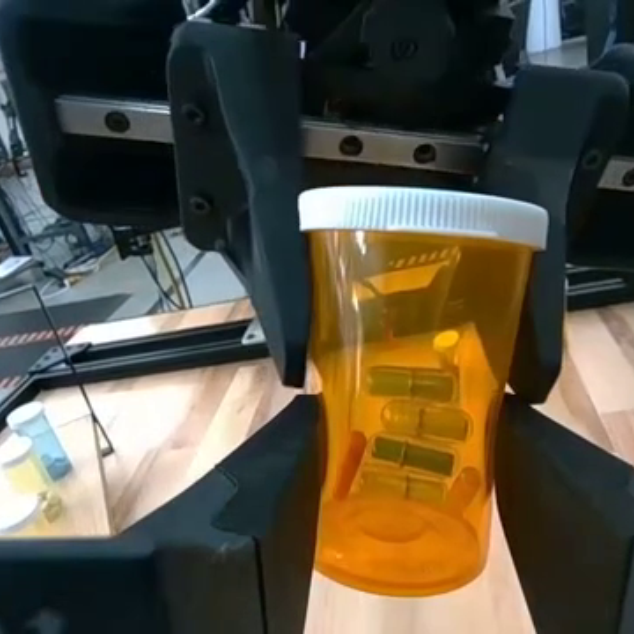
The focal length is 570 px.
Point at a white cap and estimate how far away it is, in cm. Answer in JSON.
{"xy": [411, 210], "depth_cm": 8.7}
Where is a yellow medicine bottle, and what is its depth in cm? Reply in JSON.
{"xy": [423, 252], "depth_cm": 8.8}
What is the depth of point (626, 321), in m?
0.56
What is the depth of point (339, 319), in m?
0.09
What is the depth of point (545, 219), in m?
0.10
